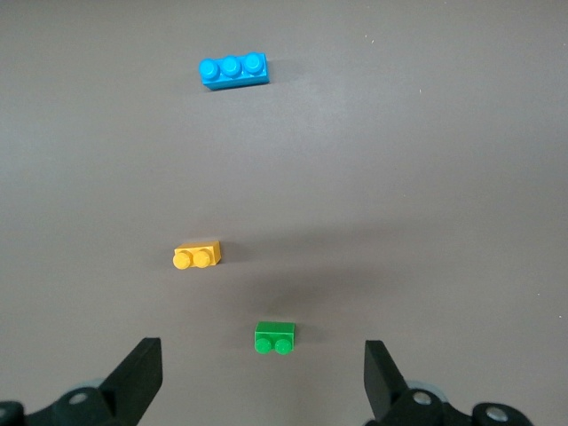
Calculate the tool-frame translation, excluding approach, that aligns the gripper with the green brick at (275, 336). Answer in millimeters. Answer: Go 8 millimeters left and 162 millimeters down.
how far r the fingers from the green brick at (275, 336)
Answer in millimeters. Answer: I estimate 403 millimeters.
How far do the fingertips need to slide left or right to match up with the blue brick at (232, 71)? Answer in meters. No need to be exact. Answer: 0.07 meters left.
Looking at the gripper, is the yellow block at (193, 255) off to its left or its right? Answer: For the yellow block at (193, 255), it's left.
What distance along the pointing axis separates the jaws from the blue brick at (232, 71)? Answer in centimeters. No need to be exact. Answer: 33 centimeters forward.
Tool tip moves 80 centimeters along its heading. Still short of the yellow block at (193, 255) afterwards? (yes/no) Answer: No
